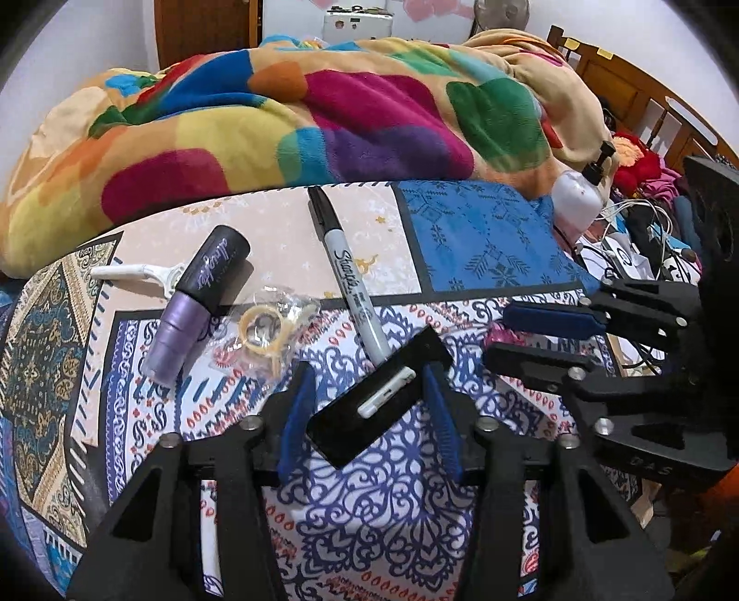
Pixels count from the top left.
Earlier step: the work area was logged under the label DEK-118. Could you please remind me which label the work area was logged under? The work area was logged under the label DEK-118.
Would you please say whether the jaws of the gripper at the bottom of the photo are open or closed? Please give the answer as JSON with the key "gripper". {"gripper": "open"}
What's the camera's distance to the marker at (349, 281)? Approx. 14.9 centimeters
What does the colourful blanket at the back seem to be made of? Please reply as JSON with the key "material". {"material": "soft, fleecy fabric"}
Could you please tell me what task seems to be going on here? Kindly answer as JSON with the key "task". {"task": "gripping or moving small items on a patterned cloth"}
